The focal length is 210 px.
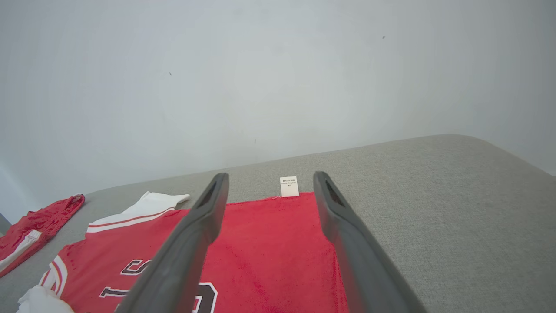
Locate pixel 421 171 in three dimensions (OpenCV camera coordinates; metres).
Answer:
(0.220, -0.002, 0.322)

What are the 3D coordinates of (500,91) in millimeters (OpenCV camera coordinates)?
(547, -203, 498)

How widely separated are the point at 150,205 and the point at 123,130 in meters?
0.43

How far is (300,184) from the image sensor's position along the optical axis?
1.174 ft

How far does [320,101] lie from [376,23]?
0.684 feet

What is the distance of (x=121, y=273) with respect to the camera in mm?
271

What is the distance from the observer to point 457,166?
31.8cm

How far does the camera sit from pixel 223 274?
0.769ft

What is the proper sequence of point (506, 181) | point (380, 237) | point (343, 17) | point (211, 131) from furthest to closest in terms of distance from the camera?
point (211, 131) → point (343, 17) → point (506, 181) → point (380, 237)

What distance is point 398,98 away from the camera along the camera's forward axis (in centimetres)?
53.8

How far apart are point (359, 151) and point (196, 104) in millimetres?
473

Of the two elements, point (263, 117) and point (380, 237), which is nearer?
point (380, 237)

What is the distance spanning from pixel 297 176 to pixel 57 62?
82.4 centimetres

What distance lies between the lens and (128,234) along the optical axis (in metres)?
0.34

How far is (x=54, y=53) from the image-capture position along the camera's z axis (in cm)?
59.7

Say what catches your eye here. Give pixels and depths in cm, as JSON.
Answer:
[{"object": "jersey", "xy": [269, 243], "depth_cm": 25.7}]

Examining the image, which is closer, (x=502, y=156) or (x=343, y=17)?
(x=502, y=156)

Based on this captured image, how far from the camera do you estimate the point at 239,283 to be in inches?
8.69
